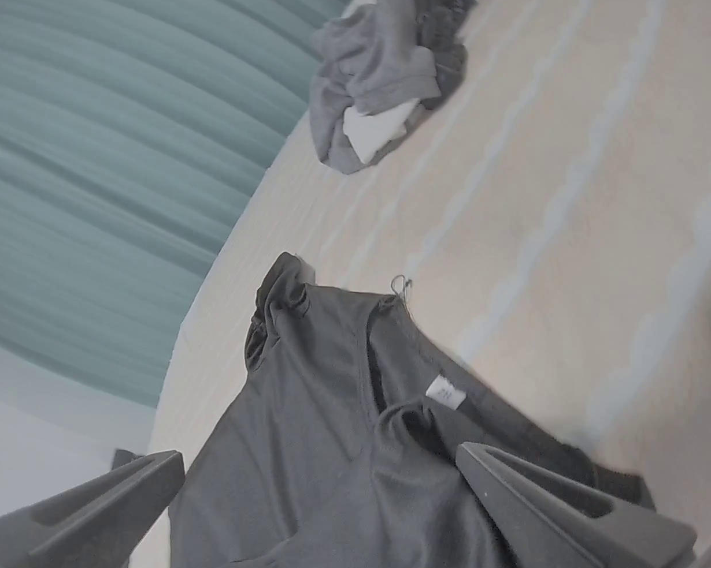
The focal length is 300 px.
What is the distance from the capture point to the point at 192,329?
3.266 ft

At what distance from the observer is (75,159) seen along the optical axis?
1.083 m

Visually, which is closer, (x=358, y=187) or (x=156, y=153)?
(x=358, y=187)

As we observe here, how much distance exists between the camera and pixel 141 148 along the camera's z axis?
1.202 metres

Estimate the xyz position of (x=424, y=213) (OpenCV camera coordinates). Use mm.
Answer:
(57, -57, 244)

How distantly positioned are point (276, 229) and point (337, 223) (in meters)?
0.271

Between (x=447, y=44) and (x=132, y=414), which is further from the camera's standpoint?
(x=132, y=414)

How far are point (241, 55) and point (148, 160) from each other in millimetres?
700

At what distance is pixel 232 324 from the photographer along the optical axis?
55.7cm

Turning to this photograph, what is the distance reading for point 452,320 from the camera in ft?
0.586

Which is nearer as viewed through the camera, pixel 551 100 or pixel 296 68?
pixel 551 100

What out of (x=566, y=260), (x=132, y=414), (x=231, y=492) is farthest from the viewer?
(x=132, y=414)

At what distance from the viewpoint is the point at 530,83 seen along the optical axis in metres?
0.204

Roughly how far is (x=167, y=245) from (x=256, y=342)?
150.5 cm

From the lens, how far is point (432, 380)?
16.2 cm

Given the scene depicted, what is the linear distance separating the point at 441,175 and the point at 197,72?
1500 millimetres

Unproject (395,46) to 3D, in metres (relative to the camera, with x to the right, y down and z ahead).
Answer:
(0.049, -0.250, 0.272)

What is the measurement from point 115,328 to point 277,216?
6.021ft

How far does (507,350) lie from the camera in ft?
0.473

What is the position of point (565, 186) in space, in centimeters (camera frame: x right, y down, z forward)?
(12.1, -5.6, 15.3)

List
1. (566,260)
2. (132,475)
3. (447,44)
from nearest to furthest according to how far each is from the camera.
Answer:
(132,475) → (566,260) → (447,44)

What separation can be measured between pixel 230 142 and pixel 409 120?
4.403 ft

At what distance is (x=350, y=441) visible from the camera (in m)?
0.183
